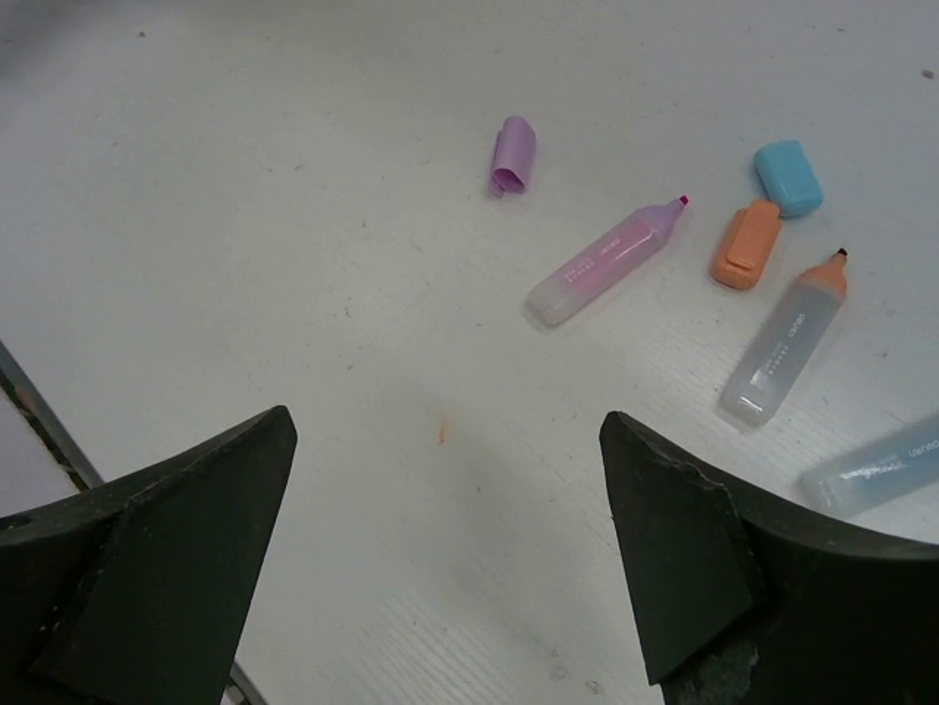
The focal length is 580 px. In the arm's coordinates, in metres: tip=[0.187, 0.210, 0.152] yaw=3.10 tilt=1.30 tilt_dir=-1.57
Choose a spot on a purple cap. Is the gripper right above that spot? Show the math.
Purple cap: at (514, 160)
Where the gripper would land: (497, 510)
Gap right in the picture ≈ 0.013 m
Gap up in the picture ≈ 0.187 m
Picture right, in the arm's axes = (cos(yaw), sin(yaw)) = (cos(3.10), sin(3.10)) = (-0.999, 0.042)
Picture up, in the arm's axes = (-sin(yaw), cos(yaw)) = (-0.042, -0.999)
Move = gap right * picture right + gap up * picture up = 0.013 * (-0.999, 0.042) + 0.187 * (-0.042, -0.999) = (-0.021, -0.186) m
Goal = tip + move = (0.187, 0.210) + (-0.021, -0.186) = (0.166, 0.024) m
Distance to move = sqrt((-0.021)^2 + (-0.186)^2) = 0.187 m
Lined up (within 0.02 m)? 0.187 >= 0.02, so no
